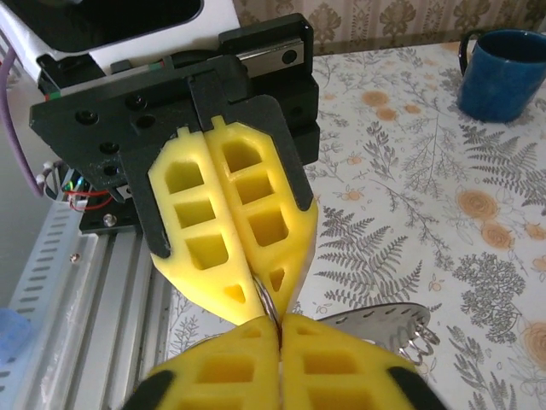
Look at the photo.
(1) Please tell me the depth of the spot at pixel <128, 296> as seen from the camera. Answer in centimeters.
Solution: Close to 31.3 cm.
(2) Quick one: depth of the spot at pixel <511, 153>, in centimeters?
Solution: Depth: 39.8 cm.
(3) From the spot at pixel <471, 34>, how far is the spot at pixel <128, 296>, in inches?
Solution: 20.8 in or so.
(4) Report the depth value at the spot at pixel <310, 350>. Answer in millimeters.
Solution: About 71 mm from the camera.
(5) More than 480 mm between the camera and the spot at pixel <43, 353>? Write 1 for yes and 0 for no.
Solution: 0
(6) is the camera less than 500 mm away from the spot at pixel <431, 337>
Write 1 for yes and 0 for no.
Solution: 1
